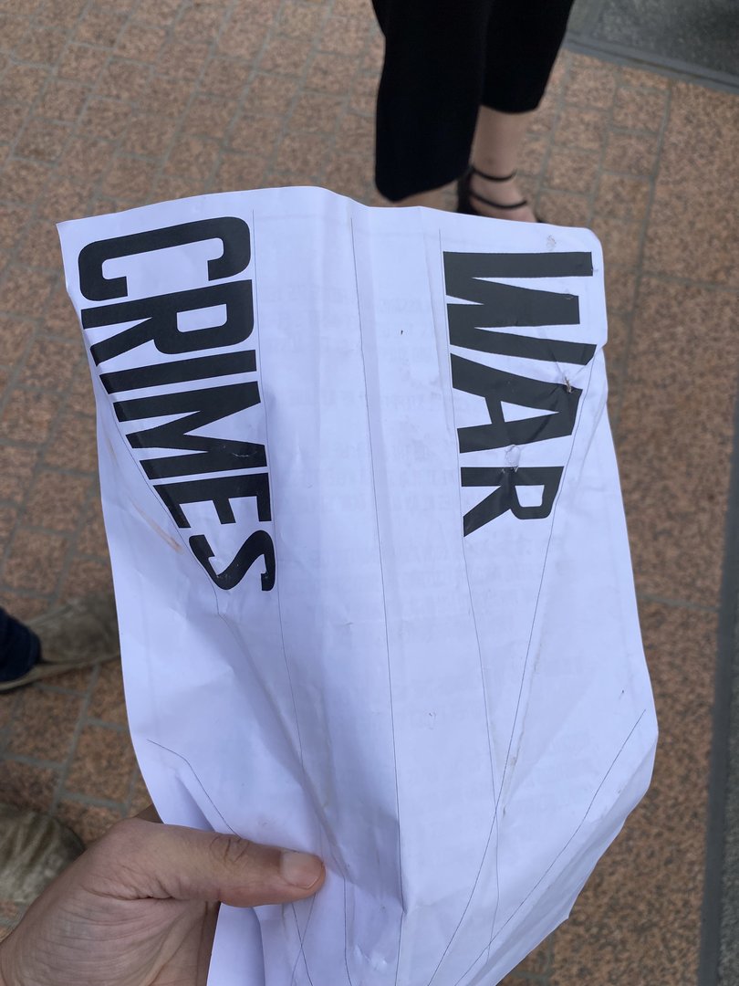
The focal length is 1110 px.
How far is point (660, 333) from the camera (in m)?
1.383
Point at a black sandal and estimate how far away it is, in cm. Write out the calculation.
Position in the image: (471, 194)
Opposite edges: (457, 189), (527, 200)
Size in the image = √((527 - 457)² + (200 - 189)²) = 71 px
Real size ≈ 9.0 cm
Depth = focal length · real size / size in the image = 1110 · 9.0 / 71 = 140.7 cm
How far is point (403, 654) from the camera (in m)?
0.659
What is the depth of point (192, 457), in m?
0.713
